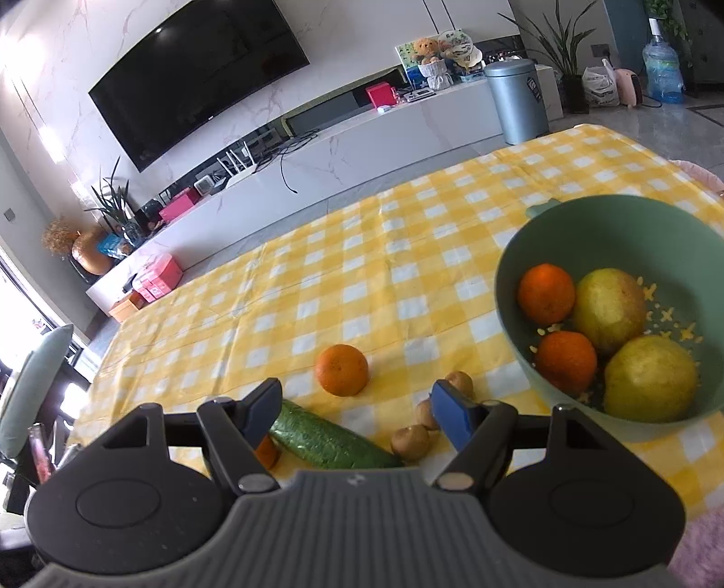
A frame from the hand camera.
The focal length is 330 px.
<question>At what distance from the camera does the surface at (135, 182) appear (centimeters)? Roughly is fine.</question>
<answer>176 cm</answer>
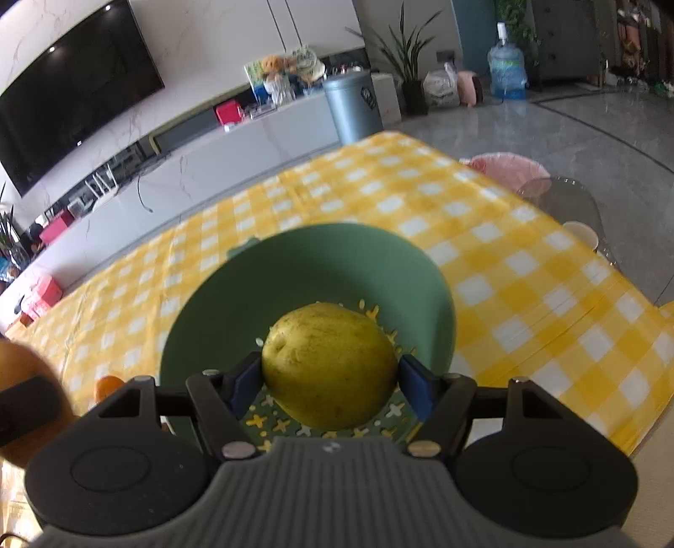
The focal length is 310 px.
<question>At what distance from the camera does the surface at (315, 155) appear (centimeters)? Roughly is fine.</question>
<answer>158 cm</answer>
